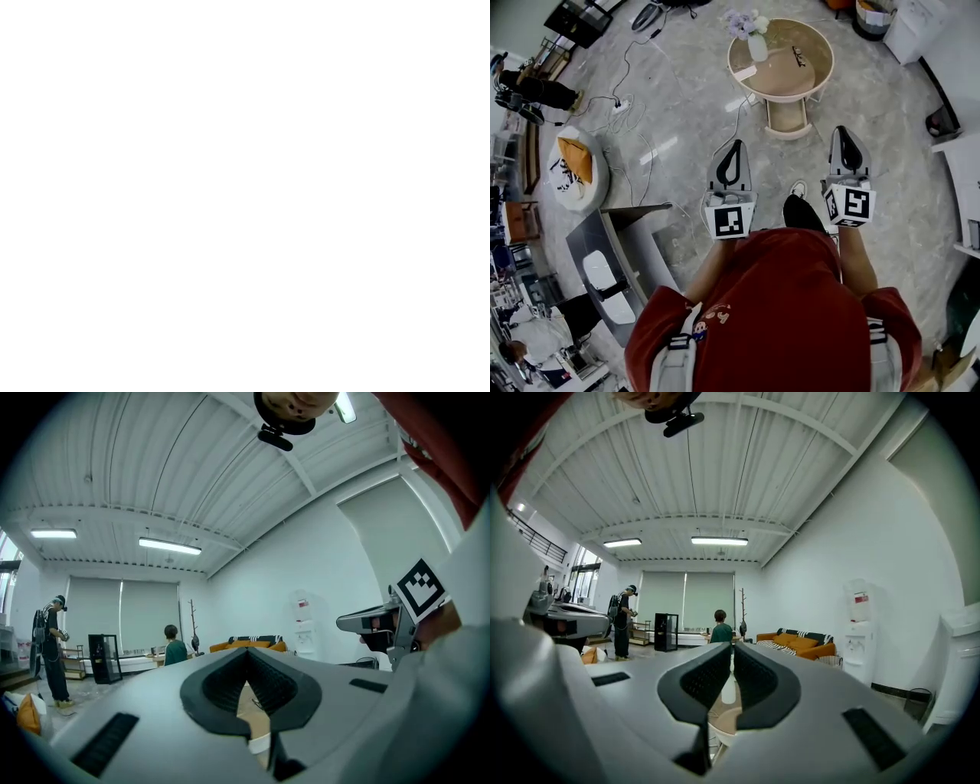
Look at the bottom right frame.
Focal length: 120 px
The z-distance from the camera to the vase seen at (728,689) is 2 feet.
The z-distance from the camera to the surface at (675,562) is 12 feet.
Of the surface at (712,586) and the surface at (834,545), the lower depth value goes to the surface at (834,545).
